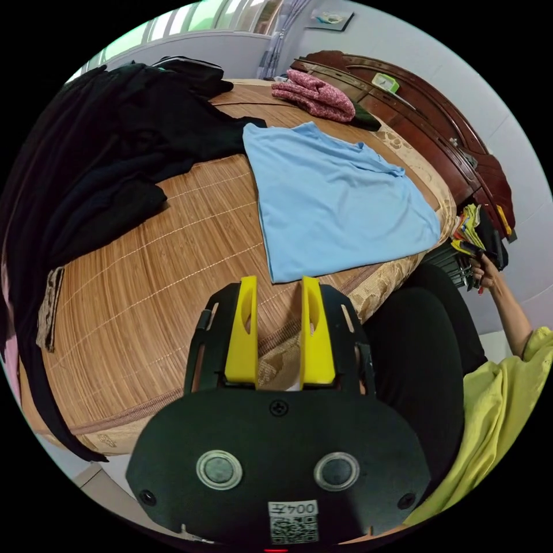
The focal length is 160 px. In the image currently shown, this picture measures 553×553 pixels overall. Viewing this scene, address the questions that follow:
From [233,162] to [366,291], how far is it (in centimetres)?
32.8

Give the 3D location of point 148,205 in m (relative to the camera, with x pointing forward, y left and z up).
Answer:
(0.168, 0.183, 0.107)

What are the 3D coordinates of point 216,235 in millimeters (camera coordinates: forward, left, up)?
(199, 81, 62)

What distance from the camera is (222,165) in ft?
0.818

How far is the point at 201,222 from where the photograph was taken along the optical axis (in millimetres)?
200

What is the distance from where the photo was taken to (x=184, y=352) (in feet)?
0.472

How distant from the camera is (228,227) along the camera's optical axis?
0.681ft

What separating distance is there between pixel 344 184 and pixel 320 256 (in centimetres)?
21.3

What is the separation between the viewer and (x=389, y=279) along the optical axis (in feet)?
0.808

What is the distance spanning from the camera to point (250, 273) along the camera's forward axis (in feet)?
0.631

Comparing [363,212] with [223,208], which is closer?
[223,208]

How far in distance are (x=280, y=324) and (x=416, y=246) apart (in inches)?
14.95

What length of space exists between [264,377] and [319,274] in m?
0.143

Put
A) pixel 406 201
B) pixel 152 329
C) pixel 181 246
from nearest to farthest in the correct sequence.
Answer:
pixel 152 329
pixel 181 246
pixel 406 201

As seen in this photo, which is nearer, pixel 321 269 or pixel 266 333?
pixel 266 333

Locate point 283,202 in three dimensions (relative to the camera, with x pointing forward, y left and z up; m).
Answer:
(0.234, -0.007, 0.123)

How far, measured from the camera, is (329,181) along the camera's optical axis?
0.290m

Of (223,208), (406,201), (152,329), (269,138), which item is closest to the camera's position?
(152,329)

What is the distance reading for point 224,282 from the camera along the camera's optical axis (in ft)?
0.595

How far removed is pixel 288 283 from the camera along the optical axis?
0.200 metres

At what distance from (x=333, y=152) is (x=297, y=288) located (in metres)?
0.404

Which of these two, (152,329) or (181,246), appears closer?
(152,329)

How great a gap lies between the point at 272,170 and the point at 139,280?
0.276 meters
